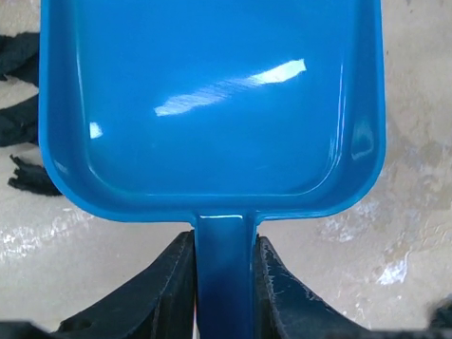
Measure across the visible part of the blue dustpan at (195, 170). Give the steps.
Real size ≈ 10.8 cm
Opposite edges: (47, 170), (379, 170)
Size in pixels = 379 − 47 = 332 px
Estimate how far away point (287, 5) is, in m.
0.163
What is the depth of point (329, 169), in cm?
16.3
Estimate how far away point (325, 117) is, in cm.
16.4
